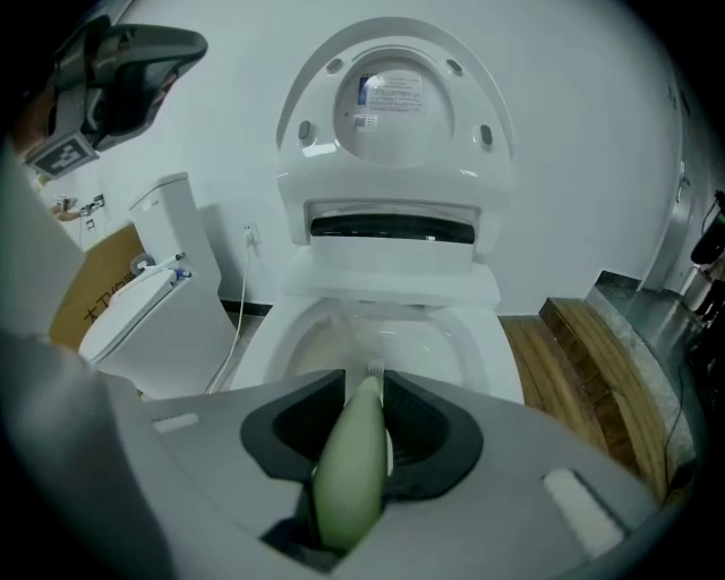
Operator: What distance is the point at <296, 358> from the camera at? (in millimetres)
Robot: 259 millimetres
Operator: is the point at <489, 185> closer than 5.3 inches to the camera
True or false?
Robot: false
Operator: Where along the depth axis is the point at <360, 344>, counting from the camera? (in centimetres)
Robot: 38.4 centimetres
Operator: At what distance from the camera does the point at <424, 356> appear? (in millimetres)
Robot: 342 millimetres
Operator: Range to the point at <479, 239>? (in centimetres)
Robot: 25.9 centimetres
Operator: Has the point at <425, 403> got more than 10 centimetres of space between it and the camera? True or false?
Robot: false
